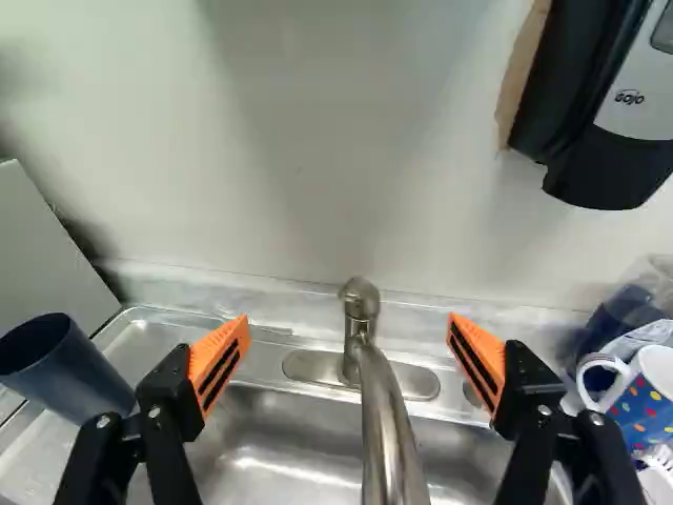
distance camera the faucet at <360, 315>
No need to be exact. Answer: 310 millimeters.
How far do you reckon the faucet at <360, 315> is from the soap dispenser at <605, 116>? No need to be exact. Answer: 282 millimeters.
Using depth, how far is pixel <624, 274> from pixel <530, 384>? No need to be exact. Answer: 402 millimeters.
